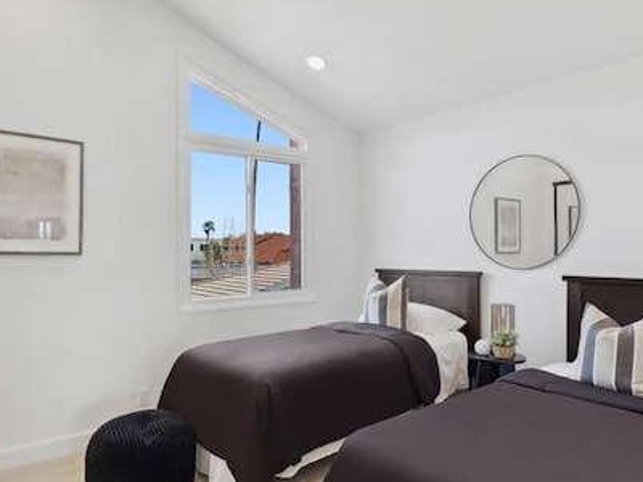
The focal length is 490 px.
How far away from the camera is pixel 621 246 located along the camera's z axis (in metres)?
3.00

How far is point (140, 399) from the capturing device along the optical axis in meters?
3.45

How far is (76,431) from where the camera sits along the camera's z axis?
3173 mm

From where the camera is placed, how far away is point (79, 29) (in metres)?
3.29

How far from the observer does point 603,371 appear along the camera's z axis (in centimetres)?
237

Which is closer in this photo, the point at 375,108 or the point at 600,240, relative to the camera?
the point at 600,240

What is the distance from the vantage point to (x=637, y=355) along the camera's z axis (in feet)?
7.58

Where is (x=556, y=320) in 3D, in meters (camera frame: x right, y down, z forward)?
(1.62, 0.55, 3.33)

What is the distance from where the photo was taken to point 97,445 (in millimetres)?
2363

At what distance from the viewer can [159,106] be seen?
3634mm

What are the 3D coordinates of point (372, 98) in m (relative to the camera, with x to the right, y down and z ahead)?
(0.43, -1.21, 4.15)

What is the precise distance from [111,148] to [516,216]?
2.94 metres

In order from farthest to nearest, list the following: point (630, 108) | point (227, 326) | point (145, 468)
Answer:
point (227, 326) → point (630, 108) → point (145, 468)

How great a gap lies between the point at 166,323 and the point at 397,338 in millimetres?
1714

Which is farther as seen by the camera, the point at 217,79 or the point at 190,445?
the point at 217,79

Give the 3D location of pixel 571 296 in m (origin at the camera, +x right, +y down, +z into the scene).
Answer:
(1.62, 0.36, 3.15)

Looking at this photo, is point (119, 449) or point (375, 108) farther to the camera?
point (375, 108)

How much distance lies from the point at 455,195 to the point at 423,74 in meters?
1.00

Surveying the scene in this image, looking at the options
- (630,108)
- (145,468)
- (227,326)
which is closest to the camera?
(145,468)

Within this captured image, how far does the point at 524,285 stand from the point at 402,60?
1855mm

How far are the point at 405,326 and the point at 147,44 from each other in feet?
9.53

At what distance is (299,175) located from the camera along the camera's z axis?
179 inches

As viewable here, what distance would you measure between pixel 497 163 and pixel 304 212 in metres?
1.72
